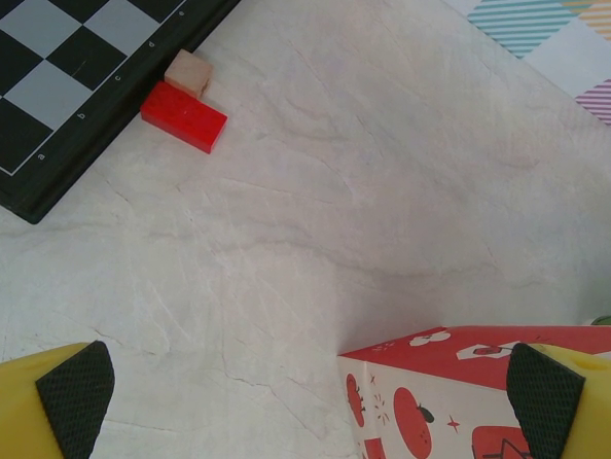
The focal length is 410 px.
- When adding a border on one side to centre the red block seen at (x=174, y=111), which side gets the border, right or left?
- Left
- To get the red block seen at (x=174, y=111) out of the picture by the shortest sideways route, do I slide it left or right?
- Left
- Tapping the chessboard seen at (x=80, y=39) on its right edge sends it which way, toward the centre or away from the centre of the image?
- Away from the centre
